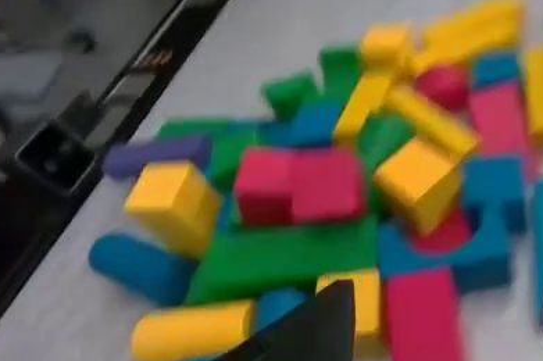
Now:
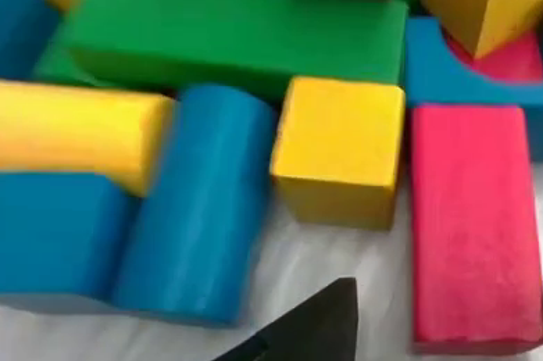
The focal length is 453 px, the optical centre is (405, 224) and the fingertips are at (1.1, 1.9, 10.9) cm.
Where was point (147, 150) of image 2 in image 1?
[246, 333]
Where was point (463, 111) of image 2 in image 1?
[413, 275]
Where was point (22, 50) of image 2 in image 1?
[179, 288]
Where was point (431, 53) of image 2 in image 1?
[391, 245]
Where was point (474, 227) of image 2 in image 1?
[427, 342]
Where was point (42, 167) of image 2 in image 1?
[194, 352]
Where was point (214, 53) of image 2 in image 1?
[276, 272]
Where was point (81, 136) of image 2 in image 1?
[212, 332]
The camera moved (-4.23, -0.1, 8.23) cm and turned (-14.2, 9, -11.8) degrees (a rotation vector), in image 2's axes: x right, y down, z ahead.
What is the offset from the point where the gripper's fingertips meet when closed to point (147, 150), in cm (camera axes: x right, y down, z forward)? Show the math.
Match in image 1: (246, 333)
Lens distortion: small
With the camera's turn undone = (246, 333) rotated by (14.2, -9, 11.8) degrees = (156, 179)
Parallax in y = 179 − 150 = 29 px
Pixels from centre = 179 − 224 = -45 px
Depth = (focal length × move down − pixels from centre × move ahead) / parallax = (453 × (-0.1) − (-45) × 8.23) / 29 = (-45.3 − (-370.35)) / 29 = 325.05 / 29 = 11.2 cm
Right of the camera = (x − centre x) × depth / focal length = (147 − 405) × 11.2 / 453 = -6.4 cm
Down from the camera = (y − centre y) × depth / focal length = (150 − 224) × 11.2 / 453 = -1.8 cm
Offset = (right, down, depth) − fingertips = (-6.4, -1.8, 11.2) − (1.1, 1.9, 10.9) = (-7.5, -3.7, 0.3) cm
Is that point where the fingertips would close? no
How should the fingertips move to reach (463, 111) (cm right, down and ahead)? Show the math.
Match in image 1: (413, 275)
Lens distortion: small
With the camera's turn undone = (413, 275) rotated by (14.2, -9, 11.8) degrees = (342, 156)
Parallax in x = 342 − 463 = -121 px
Pixels from centre = 342 − 405 = -63 px
Depth = (focal length × move right − pixels from centre × move ahead) / parallax = (453 × (-4.23) − (-63) × 8.23) / (-121) = (-1916.19 − (-518.49)) / (-121) = -1397.7 / (-121) = 11.6 cm
Right of the camera = (x − centre x) × depth / focal length = (463 − 405) × 11.6 / 453 = 1.5 cm
Down from the camera = (y − centre y) × depth / focal length = (111 − 224) × 11.6 / 453 = -2.9 cm
Offset = (right, down, depth) − fingertips = (1.5, -2.9, 11.6) − (1.1, 1.9, 10.9) = (0.4, -4.8, 0.7) cm
Is that point where the fingertips would close? no
